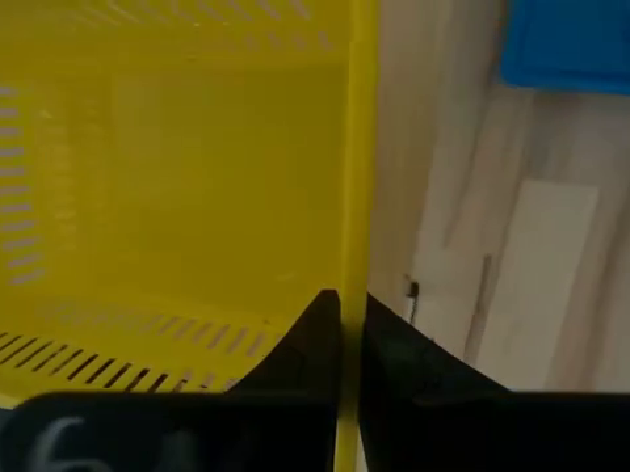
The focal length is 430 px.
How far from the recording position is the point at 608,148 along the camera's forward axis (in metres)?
0.236

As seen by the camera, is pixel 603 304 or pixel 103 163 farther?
pixel 603 304

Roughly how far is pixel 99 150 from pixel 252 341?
0.121m

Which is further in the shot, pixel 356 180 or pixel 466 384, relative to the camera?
pixel 356 180

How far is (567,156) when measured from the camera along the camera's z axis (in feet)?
0.794

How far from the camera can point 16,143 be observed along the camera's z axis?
208mm

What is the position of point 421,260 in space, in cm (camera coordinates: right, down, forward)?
(7.0, 1.6, 28.1)

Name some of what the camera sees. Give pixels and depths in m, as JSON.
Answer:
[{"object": "yellow basket", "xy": [137, 197], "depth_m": 0.207}]

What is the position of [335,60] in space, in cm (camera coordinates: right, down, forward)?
(0.8, -6.8, 16.5)

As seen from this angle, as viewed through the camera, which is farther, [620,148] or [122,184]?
[620,148]

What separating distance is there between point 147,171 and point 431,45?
173mm

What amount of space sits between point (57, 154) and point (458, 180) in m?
0.224

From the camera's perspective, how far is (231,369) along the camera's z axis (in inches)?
6.67

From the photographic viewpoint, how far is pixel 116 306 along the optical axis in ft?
0.686

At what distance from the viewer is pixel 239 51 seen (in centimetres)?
17.4

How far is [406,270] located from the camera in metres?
0.285

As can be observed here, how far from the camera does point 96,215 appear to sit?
8.52 inches

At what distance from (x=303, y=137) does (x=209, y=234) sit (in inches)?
2.54
